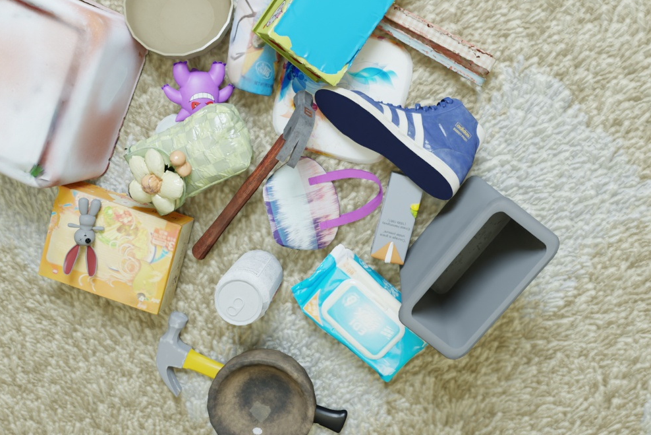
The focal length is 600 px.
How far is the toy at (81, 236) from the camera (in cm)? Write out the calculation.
Edge pixels: (98, 199), (89, 276)
True size ~ 11.1 cm
Size in pixels = sqrt((98 - 89)**2 + (276 - 199)**2) = 78 px
Depth = focal length * true size / size in pixels = 600 * 11.1 / 78 = 85.4 cm
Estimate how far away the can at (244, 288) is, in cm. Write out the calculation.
Edge pixels: (268, 252), (226, 321)
True size ~ 11.8 cm
Size in pixels = sqrt((268 - 226)**2 + (321 - 252)**2) = 81 px
Depth = focal length * true size / size in pixels = 600 * 11.8 / 81 = 87.4 cm
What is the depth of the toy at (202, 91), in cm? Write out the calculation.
Edge pixels: (163, 91), (225, 65)
True size ~ 9.7 cm
Size in pixels = sqrt((225 - 163)**2 + (91 - 65)**2) = 67 px
Depth = focal length * true size / size in pixels = 600 * 9.7 / 67 = 86.9 cm
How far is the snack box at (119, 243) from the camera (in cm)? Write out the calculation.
Edge pixels: (49, 223), (179, 268)
True size ~ 21.0 cm
Size in pixels = sqrt((179 - 49)**2 + (268 - 223)**2) = 138 px
Depth = focal length * true size / size in pixels = 600 * 21.0 / 138 = 91.3 cm
